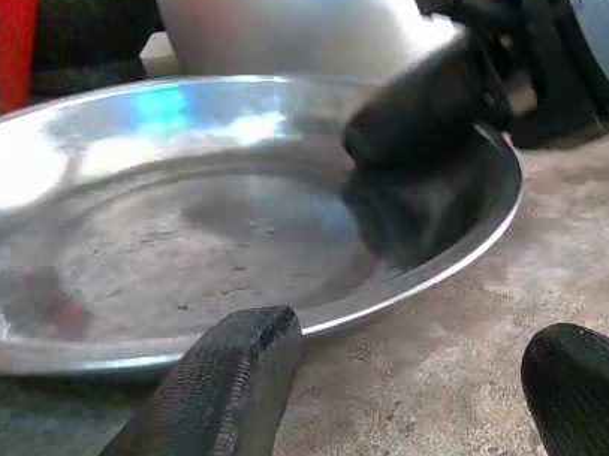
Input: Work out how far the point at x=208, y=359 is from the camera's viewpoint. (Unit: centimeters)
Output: 8.0
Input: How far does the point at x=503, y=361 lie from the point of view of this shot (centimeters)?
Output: 14.1
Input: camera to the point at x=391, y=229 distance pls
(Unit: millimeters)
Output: 206
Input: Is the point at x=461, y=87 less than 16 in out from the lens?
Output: yes
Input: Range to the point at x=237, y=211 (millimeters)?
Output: 229
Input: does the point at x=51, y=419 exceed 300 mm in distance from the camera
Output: no
